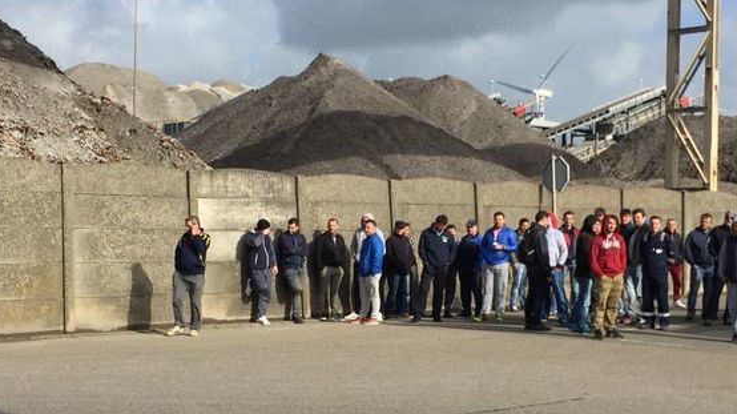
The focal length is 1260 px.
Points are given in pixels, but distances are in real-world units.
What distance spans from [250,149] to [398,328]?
120 ft

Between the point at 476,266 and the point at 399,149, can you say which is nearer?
the point at 476,266

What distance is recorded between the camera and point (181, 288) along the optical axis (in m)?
18.1

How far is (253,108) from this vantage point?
6380 cm

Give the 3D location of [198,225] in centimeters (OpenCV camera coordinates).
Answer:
(-247, 27, 1860)

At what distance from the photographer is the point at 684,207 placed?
98.5 ft

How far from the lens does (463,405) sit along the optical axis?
1062cm

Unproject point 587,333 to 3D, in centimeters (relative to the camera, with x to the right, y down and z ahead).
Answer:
(315, 182, 1811)

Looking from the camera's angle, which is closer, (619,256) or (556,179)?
(619,256)

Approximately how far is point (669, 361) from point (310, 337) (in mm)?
5076

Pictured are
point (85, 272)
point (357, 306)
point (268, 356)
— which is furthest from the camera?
point (357, 306)

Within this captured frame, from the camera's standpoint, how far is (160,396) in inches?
432

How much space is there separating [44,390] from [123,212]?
7.44 metres

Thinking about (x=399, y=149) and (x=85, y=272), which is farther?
(x=399, y=149)

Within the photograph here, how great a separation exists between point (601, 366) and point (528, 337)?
3720mm

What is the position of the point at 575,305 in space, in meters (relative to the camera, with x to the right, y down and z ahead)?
(2.98, 1.42, 18.12)

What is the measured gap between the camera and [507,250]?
811 inches

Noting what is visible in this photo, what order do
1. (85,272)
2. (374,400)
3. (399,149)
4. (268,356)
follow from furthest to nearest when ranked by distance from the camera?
(399,149) > (85,272) > (268,356) > (374,400)

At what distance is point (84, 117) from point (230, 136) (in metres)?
26.6

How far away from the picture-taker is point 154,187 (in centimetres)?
1908

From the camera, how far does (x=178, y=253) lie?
17913mm

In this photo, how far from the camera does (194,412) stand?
10023 mm

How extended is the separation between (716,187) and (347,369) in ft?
77.9
